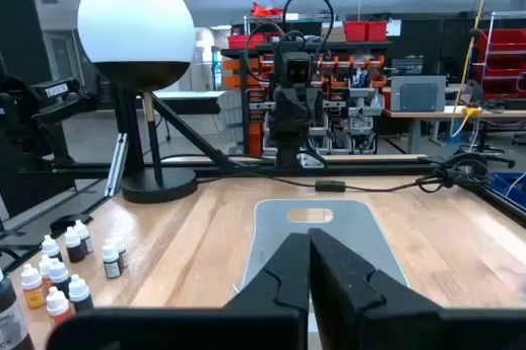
Query: How deep is the bottle at 31,279 relative to the fingertips, in the gripper's pointing direction?
1. 19.5 cm
2. 33.9 cm
Result: 1
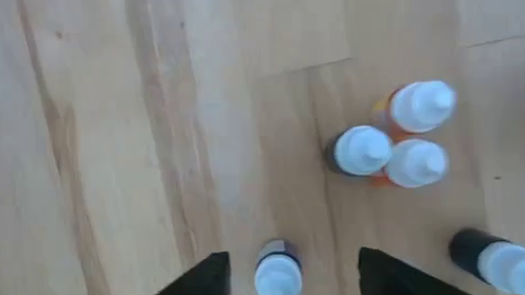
Query: How deep is the small bottle at 501,262 relative to the fingertips, in the gripper's pointing direction?
Result: 1.4 cm
